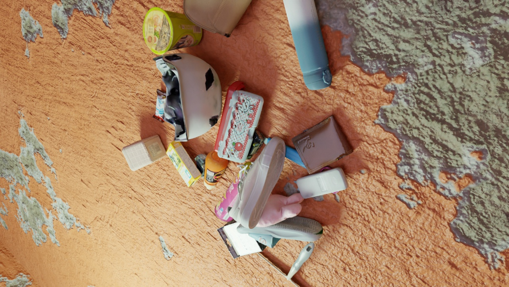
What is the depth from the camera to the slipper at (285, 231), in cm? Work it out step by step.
Opposite edges: (240, 233), (318, 222)
Physical size across the line of sight: about 21.8 cm
Size in pixels = sqrt((318 - 240)^2 + (233 - 222)^2) = 79 px
Focal length: about 360 px
Distance from the camera = focal length * physical size / size in pixels = 360 * 21.8 / 79 = 99.3 cm
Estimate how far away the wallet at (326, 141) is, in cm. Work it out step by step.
Opposite edges: (300, 157), (344, 133)
Physical size across the line of sight: about 11.9 cm
Size in pixels = sqrt((344 - 300)^2 + (157 - 133)^2) = 50 px
Distance from the camera = focal length * physical size / size in pixels = 360 * 11.9 / 50 = 85.7 cm
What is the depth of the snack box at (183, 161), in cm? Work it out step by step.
Opposite edges: (170, 143), (196, 182)
Physical size across the line of sight: about 14.9 cm
Size in pixels = sqrt((196 - 170)^2 + (182 - 143)^2) = 47 px
Distance from the camera = focal length * physical size / size in pixels = 360 * 14.9 / 47 = 114.1 cm
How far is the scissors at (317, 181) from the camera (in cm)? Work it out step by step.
Opposite edges: (298, 190), (344, 178)
Physical size across the line of sight: about 12.4 cm
Size in pixels = sqrt((344 - 298)^2 + (190 - 178)^2) = 48 px
Distance from the camera = focal length * physical size / size in pixels = 360 * 12.4 / 48 = 93.0 cm
